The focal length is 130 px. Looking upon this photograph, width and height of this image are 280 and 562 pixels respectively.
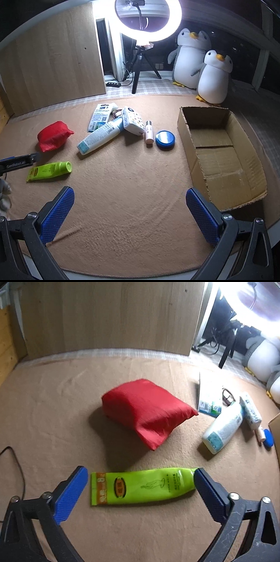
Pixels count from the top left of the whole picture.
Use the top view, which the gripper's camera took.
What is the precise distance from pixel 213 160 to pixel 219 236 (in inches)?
10.91

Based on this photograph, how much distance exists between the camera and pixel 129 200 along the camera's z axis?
0.809 ft

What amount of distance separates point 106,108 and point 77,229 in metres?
0.351

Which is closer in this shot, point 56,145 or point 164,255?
point 164,255

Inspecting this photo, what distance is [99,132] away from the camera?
1.089ft

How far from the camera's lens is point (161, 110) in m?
0.427

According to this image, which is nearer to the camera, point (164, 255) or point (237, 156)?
point (164, 255)

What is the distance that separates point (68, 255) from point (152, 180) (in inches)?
9.77

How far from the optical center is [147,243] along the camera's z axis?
0.188 metres

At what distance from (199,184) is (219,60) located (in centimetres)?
39.2

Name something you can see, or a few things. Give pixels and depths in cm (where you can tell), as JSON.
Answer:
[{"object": "open corrugated cardboard box", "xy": [243, 172]}, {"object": "flat printed card packet", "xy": [99, 117], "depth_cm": 39.0}, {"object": "slim pale-pink bottle", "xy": [149, 134], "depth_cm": 33.3}, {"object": "white cylindrical bottle", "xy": [99, 137], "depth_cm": 32.6}, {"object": "round blue tin", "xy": [165, 139], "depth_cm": 32.8}, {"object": "soft white pack", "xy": [133, 120], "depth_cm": 33.3}]

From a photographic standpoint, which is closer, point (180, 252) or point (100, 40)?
point (180, 252)

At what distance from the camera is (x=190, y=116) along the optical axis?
1.142ft

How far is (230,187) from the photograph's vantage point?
9.60 inches

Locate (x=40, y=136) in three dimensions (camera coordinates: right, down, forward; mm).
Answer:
(-297, -17, 318)

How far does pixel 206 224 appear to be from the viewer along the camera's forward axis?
0.066m

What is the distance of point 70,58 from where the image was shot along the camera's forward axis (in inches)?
15.78

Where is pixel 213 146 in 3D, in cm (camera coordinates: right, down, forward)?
(19.6, 1.6, 31.8)
